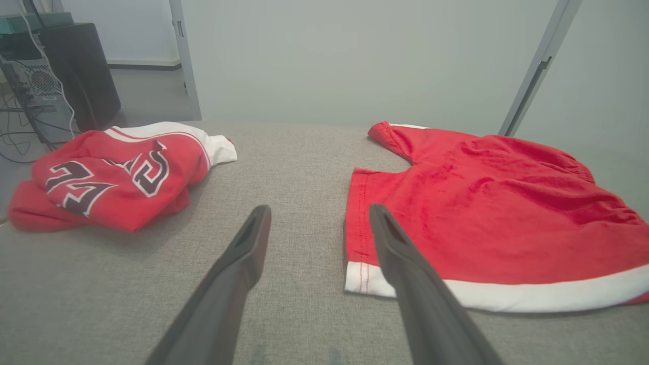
nearest pick (pixel (515, 199), pixel (120, 329)): Pixel (120, 329)
pixel (312, 138)/pixel (74, 287) farther from lens: Pixel (312, 138)
est. distance pixel (515, 199) to pixel (120, 329): 371 millimetres
pixel (327, 199) depth: 266 millimetres
pixel (74, 287) ↔ pixel (218, 234) distance: 107 millimetres
pixel (218, 234) or pixel (361, 311) in front: Pixel (361, 311)
